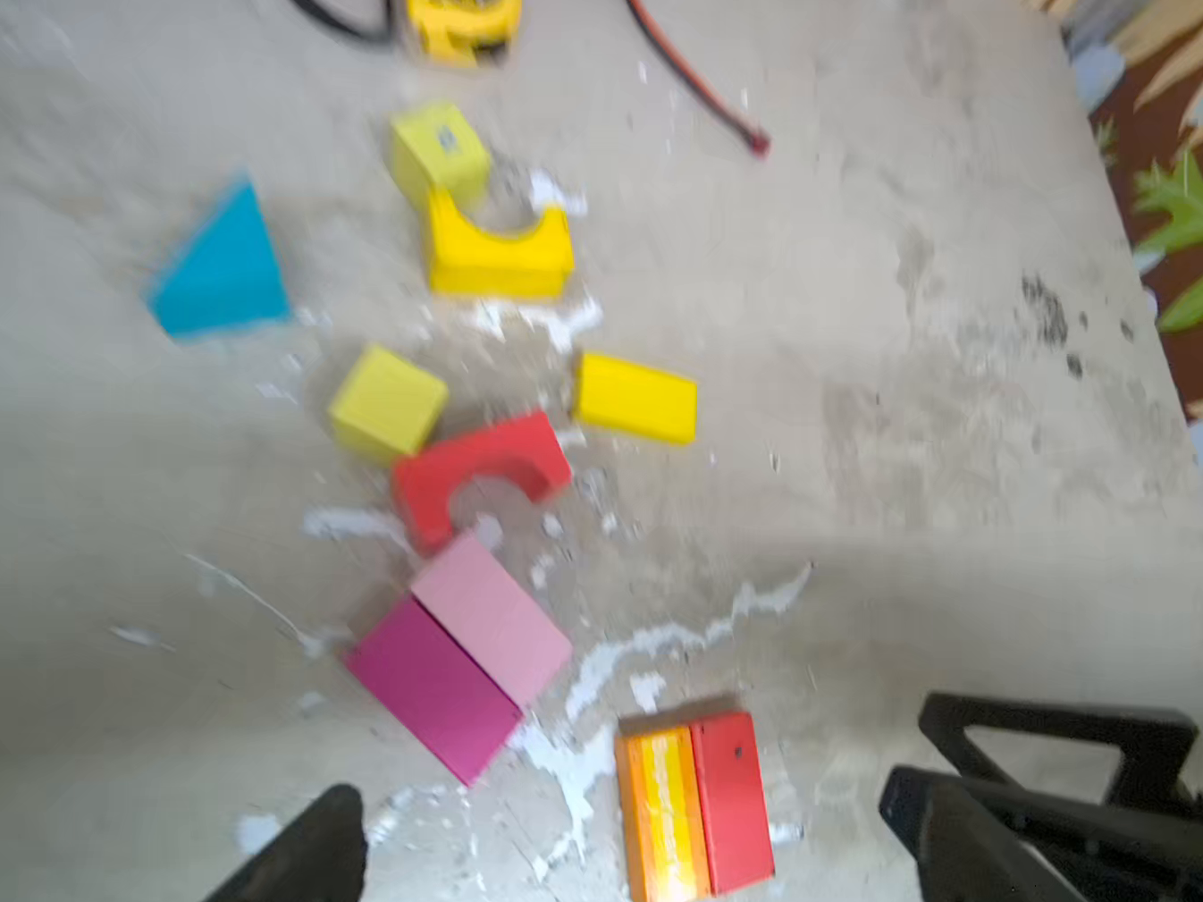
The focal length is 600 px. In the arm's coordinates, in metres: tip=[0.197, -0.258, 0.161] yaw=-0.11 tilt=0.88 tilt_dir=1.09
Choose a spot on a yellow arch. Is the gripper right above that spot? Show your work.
Yellow arch: pixel (499, 250)
Spot straight below the gripper: (481, 762)
Error right in the image ≈ -0.011 m (as if seen from straight overhead; perspective puts the point's pixel right of the landing spot)
Error up in the image ≈ 0.185 m
Image right, in the arm's axes = (cos(yaw), sin(yaw)) = (cos(-0.11), sin(-0.11)) = (0.994, -0.110)
Image up, in the arm's axes = (-sin(yaw), cos(yaw)) = (0.110, 0.994)
Move = error right × image right + error up × image up = -0.011 × (0.994, -0.110) + 0.185 × (0.110, 0.994) = (0.009, 0.185) m
Target = tip + move = (0.197, -0.258) + (0.009, 0.185) = (0.206, -0.073) m
Distance to move = √(0.009² + 0.185²) = 0.185 m
Lined up (within 0.02 m)? 0.185 ≥ 0.02, so no
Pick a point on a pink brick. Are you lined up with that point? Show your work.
Pink brick: pixel (491, 622)
Spot straight below the gripper: (481, 762)
Error right in the image ≈ 0.000 m
Error up in the image ≈ 0.045 m
Image right, in the arm's axes = (cos(yaw), sin(yaw)) = (cos(-0.11), sin(-0.11)) = (0.994, -0.110)
Image up, in the arm's axes = (-sin(yaw), cos(yaw)) = (0.110, 0.994)
Move = error right × image right + error up × image up = 0.000 × (0.994, -0.110) + 0.045 × (0.110, 0.994) = (0.005, 0.045) m
Target = tip + move = (0.197, -0.258) + (0.005, 0.045) = (0.202, -0.213) m
Distance to move = √(0.005² + 0.045²) = 0.045 m
Lined up (within 0.02 m)? 0.045 ≥ 0.02, so no
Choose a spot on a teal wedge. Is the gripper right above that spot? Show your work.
Teal wedge: pixel (221, 270)
Spot straight below the gripper: (481, 762)
Error right in the image ≈ -0.103 m
Error up in the image ≈ 0.150 m
Image right, in the arm's axes = (cos(yaw), sin(yaw)) = (cos(-0.11), sin(-0.11)) = (0.994, -0.110)
Image up, in the arm's axes = (-sin(yaw), cos(yaw)) = (0.110, 0.994)
Move = error right × image right + error up × image up = -0.103 × (0.994, -0.110) + 0.150 × (0.110, 0.994) = (-0.086, 0.160) m
Target = tip + move = (0.197, -0.258) + (-0.086, 0.160) = (0.111, -0.098) m
Distance to move = √((-0.086)² + 0.160²) = 0.182 m
Lined up (within 0.02 m)? 0.182 ≥ 0.02, so no
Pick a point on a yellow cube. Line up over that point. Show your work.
Yellow cube: pixel (389, 405)
Spot straight below the gripper: (481, 762)
Error right in the image ≈ -0.045 m
Error up in the image ≈ 0.113 m
Image right, in the arm's axes = (cos(yaw), sin(yaw)) = (cos(-0.11), sin(-0.11)) = (0.994, -0.110)
Image up, in the arm's axes = (-sin(yaw), cos(yaw)) = (0.110, 0.994)
Move = error right × image right + error up × image up = -0.045 × (0.994, -0.110) + 0.113 × (0.110, 0.994) = (-0.032, 0.117) m
Target = tip + move = (0.197, -0.258) + (-0.032, 0.117) = (0.165, -0.141) m
Distance to move = √((-0.032)² + 0.117²) = 0.121 m
Lined up before the move (within 0.02 m)? 0.121 ≥ 0.02, so no
